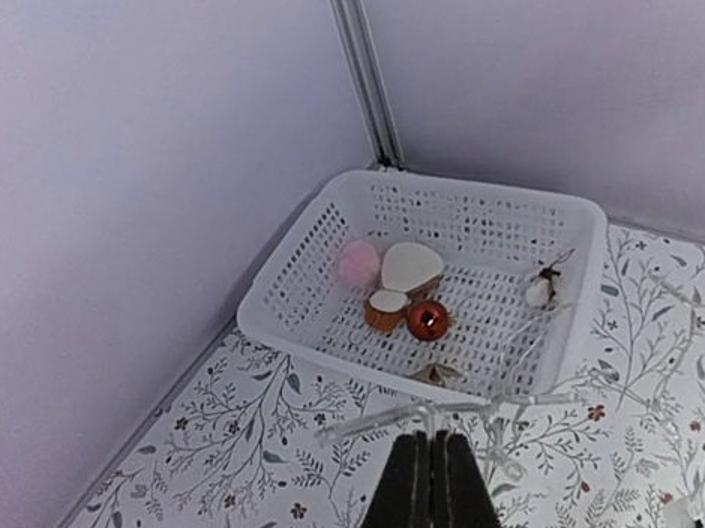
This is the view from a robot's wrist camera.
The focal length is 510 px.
Prompt: Would the basket located at (495, 233) overhang the gripper more than the pink pompom located at (359, 263) does?
Response: yes

Prompt: Taking x to grow rightward, would the offset dx = x_centre - x_object for the basket located at (495, 233) be negative or positive?
Response: negative

Prompt: If both were equally far from the lens, would the pink pompom located at (359, 263) block less of the view behind it than the basket located at (495, 233)?
Response: yes

